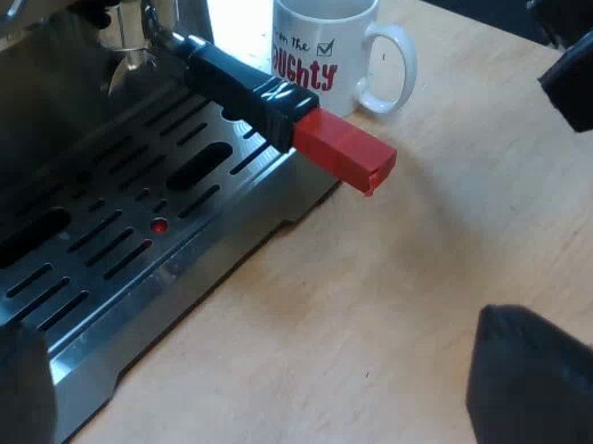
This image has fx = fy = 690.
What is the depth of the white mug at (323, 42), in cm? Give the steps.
Real size ≈ 10.6 cm
Opposite edges: (273, 42), (411, 42)
Size in the image = 411 − 273 = 138 px
Distance = focal length × real size / size in the image = 690 × 10.6 / 138 = 53.0 cm
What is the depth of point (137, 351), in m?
0.389
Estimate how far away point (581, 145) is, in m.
0.552
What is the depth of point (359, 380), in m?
0.409
